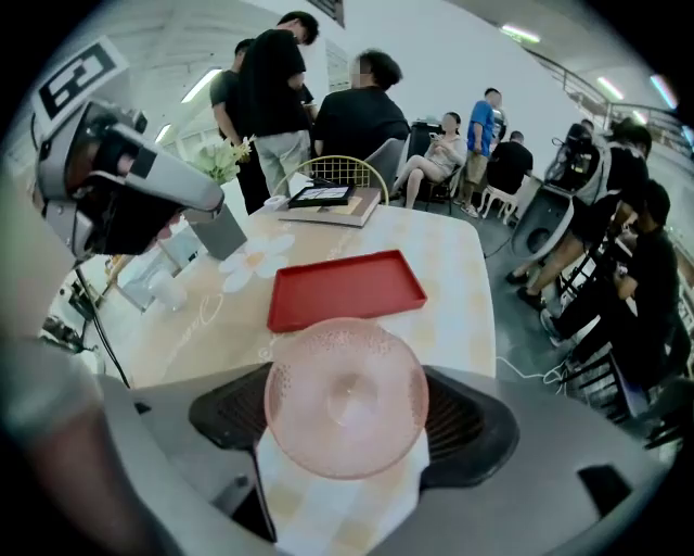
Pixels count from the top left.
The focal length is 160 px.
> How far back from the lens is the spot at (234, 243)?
32.6 cm
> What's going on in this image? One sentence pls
A gripper holds a translucent pink round dish over a table with a red tray on it, while several people stand and sit around the room behind.
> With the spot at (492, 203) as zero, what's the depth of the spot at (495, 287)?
-67.5 cm
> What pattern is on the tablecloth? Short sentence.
It has a pale yellow and white check with a large flower print.
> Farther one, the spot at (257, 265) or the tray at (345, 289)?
the spot at (257, 265)
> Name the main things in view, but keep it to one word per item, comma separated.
table, tray, bowl, book, flowers, chairs, people, gripper
